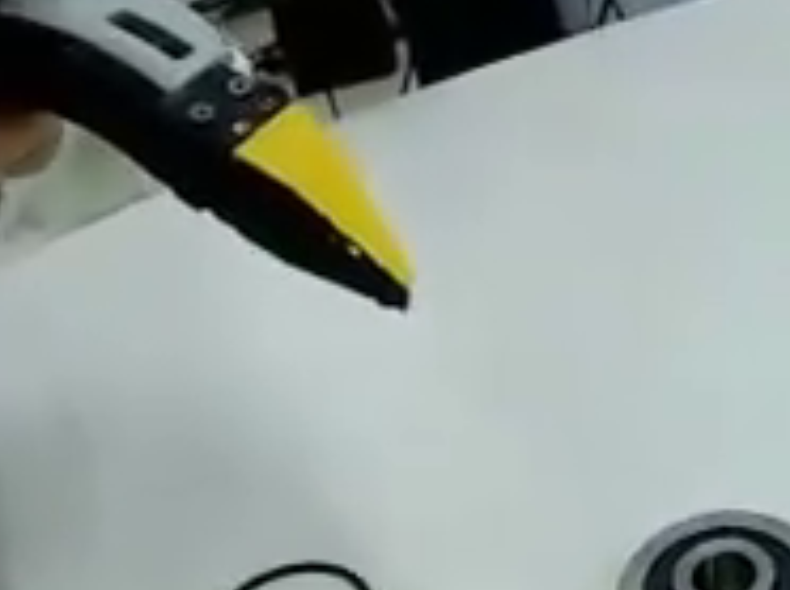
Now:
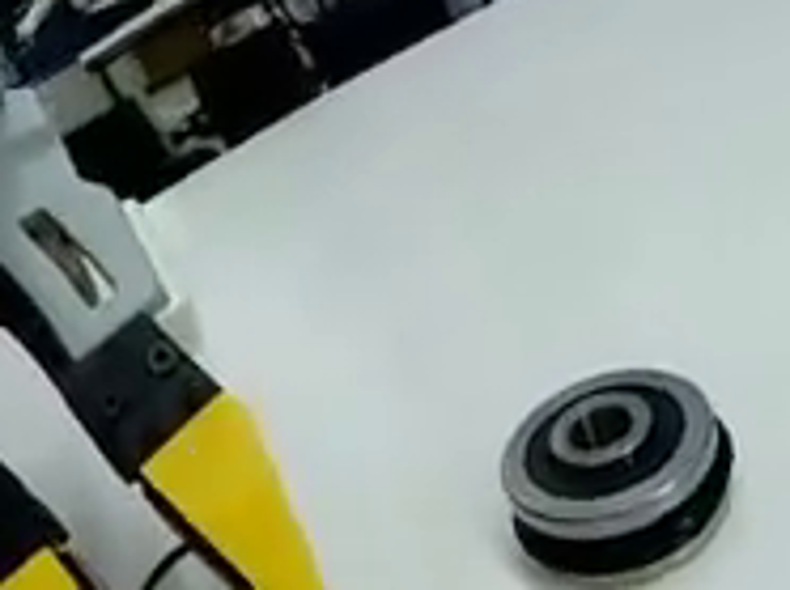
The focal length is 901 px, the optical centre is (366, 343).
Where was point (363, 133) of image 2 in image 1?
[470, 141]
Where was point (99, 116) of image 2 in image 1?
hidden
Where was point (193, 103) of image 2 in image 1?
[269, 37]
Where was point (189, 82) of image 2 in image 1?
[267, 15]
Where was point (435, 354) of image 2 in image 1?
[540, 423]
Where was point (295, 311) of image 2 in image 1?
[391, 334]
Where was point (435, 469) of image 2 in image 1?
[534, 556]
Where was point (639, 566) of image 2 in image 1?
out of view
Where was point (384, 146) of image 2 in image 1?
[493, 161]
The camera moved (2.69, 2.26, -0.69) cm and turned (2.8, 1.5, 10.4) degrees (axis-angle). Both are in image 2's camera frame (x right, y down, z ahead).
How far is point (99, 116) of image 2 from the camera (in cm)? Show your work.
In image 1: hidden, so can't triangulate
Estimated depth ≈ 350.2 cm
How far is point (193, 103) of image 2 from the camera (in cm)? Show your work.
In image 1: (269, 37)
Lens distortion: too large to triangulate
Estimated depth ≈ 374.2 cm
